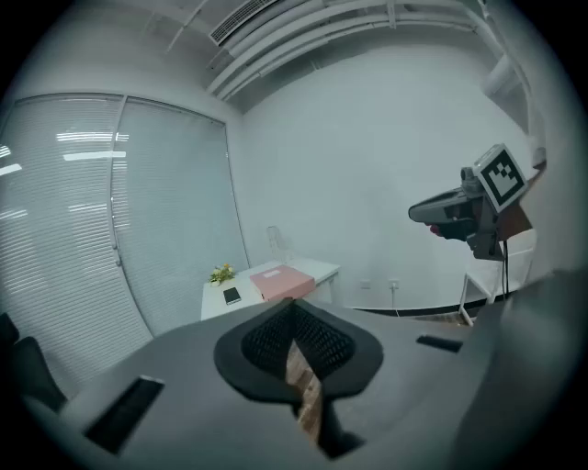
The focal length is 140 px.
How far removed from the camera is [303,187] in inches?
51.89

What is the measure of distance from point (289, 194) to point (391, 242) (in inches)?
41.54

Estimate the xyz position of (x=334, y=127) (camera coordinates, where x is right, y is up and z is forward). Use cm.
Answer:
(38.2, 98.7, 107.8)

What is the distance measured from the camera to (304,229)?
1375mm

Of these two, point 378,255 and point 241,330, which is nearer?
point 241,330

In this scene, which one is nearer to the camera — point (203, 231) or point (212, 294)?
point (212, 294)

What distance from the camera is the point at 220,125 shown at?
1324 millimetres

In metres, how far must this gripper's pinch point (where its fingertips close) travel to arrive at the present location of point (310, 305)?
0.016

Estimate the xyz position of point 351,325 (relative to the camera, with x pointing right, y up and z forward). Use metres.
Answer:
(0.032, -0.051, 0.065)

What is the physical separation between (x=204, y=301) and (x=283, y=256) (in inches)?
23.47

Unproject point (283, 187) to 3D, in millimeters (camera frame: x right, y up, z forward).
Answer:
(-110, 483, 1430)

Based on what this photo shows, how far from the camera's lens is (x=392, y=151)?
89.1cm

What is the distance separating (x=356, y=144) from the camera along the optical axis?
102.4 cm

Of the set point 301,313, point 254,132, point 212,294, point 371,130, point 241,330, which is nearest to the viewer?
point 241,330

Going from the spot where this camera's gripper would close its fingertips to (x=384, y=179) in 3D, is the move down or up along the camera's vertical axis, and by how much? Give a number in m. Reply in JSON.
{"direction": "up", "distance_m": 0.489}

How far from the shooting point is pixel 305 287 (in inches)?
24.14

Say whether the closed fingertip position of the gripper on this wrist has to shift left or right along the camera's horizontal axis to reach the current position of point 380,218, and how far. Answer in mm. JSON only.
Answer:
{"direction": "right", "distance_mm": 706}

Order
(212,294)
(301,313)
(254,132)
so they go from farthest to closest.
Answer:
(254,132), (212,294), (301,313)

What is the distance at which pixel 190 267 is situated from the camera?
969mm

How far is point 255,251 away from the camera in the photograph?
5.059 ft

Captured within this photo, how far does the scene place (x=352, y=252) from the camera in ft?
3.873

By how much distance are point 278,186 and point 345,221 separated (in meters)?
0.792

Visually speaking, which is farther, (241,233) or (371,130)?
(241,233)

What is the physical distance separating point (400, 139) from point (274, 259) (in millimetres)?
1483

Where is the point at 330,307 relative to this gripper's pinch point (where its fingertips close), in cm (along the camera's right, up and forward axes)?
(1.8, 0.0, -2.0)

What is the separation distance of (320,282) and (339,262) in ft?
1.919

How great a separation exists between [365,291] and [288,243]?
0.904m
